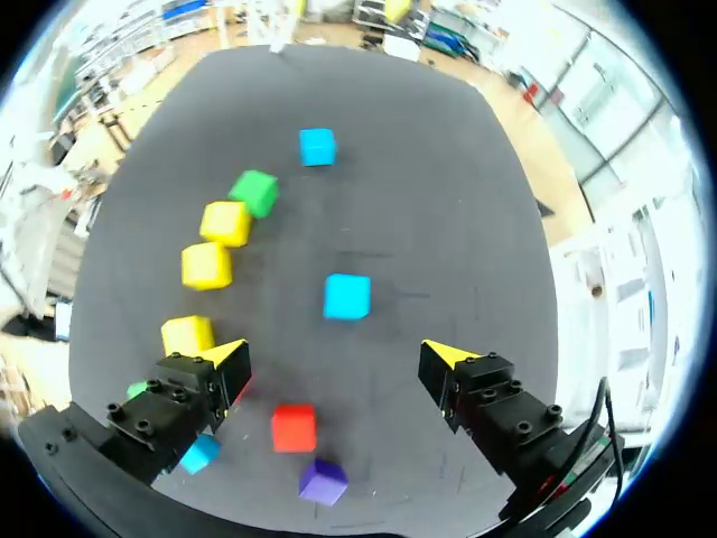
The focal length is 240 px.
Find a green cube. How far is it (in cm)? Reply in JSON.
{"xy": [254, 187], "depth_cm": 19.5}
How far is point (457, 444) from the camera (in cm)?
16.8
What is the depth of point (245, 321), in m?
0.187
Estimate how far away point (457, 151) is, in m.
0.294
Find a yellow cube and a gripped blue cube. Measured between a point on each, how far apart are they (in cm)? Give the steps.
Yellow cube: at (205, 260), depth ≈ 16.7 cm
Gripped blue cube: at (347, 291), depth ≈ 17.7 cm
Gap in the image plane ≈ 11.6 cm
Depth gap = 17.7 − 16.7 = 1.0 cm
Distance = √(gap in the image plane² + depth gap²) = √(11.6² + 1.0²) = 11.6 cm
